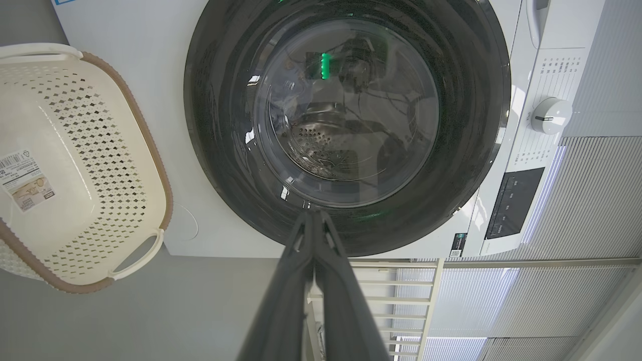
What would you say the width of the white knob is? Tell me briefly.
That'd be about 1.9 inches.

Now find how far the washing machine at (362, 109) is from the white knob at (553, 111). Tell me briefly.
Roughly 10.1 inches.

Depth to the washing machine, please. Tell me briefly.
Roughly 14.9 inches from the viewpoint.

